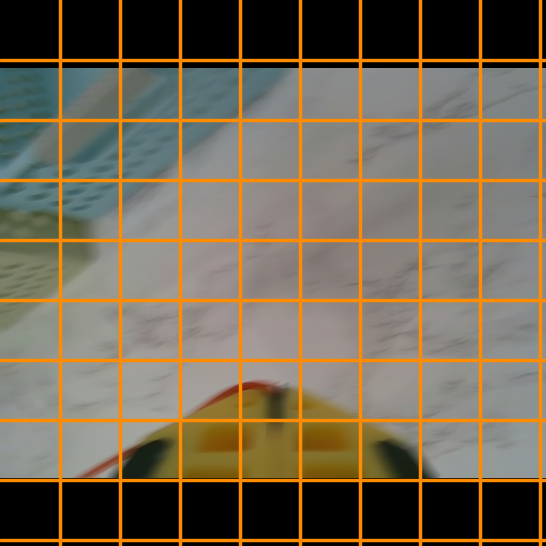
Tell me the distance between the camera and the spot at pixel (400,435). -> 0.169 m
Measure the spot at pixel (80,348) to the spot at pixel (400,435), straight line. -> 0.248 m
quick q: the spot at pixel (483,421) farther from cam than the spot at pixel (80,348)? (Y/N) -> N
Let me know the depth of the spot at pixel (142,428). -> 0.240 m
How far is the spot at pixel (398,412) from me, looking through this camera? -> 0.170 m
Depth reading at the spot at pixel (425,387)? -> 0.166 m
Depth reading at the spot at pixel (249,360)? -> 0.208 m
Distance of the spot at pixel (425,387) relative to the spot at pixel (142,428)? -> 0.193 m
